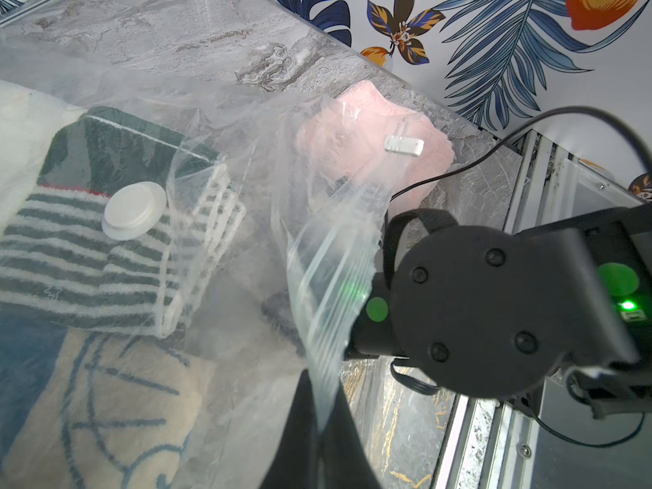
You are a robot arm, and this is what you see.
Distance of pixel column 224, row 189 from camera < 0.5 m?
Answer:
yes
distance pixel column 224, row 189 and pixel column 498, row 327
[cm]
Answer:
30.1 cm
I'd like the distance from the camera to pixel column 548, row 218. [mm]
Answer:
406 mm
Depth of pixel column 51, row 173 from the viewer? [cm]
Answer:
27.8 cm
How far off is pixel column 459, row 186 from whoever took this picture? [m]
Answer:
0.398 m
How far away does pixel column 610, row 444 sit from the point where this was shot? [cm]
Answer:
31.0 cm
